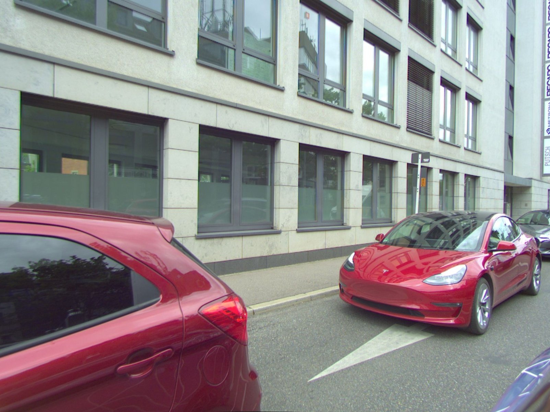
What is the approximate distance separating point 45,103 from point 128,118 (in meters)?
1.18

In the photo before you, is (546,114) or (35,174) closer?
(35,174)

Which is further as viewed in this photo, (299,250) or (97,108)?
(299,250)

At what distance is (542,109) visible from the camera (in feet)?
83.6

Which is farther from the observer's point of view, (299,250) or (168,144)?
(299,250)

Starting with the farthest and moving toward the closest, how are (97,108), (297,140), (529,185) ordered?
1. (529,185)
2. (297,140)
3. (97,108)

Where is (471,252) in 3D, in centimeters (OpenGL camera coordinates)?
(247, -57, -444)

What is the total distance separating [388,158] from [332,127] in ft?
10.4

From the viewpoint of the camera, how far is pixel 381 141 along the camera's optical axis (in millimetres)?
10487

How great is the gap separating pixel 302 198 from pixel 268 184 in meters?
1.22

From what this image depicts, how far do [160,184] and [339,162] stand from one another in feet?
18.2

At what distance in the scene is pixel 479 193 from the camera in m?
17.0

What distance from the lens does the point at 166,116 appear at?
584 centimetres

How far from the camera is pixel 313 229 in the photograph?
834 cm

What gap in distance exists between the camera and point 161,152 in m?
5.87

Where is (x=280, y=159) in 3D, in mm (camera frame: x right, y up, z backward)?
(110, 1021, -7707)

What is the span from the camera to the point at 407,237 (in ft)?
20.2

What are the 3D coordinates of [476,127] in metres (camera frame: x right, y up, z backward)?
(9.80, 3.70, -17.08)

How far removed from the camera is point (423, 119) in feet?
41.5

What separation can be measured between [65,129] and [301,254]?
618 cm

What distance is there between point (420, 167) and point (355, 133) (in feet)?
9.98

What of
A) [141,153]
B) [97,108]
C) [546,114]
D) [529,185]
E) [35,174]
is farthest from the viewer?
[546,114]

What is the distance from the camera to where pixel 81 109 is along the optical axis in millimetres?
5018
